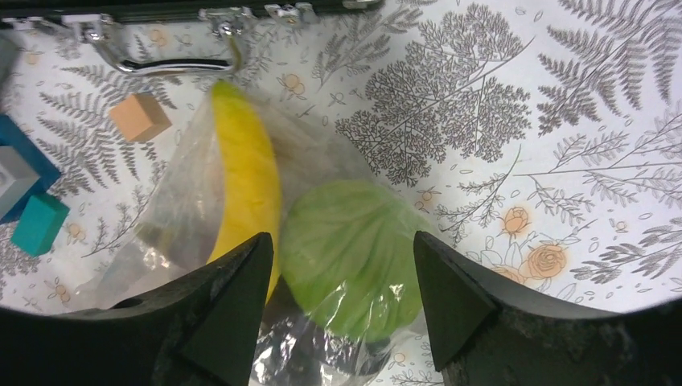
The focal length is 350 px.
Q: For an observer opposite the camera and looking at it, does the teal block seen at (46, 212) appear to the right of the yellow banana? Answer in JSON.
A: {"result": "yes"}
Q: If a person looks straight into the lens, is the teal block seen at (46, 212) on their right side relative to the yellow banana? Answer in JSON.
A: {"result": "yes"}
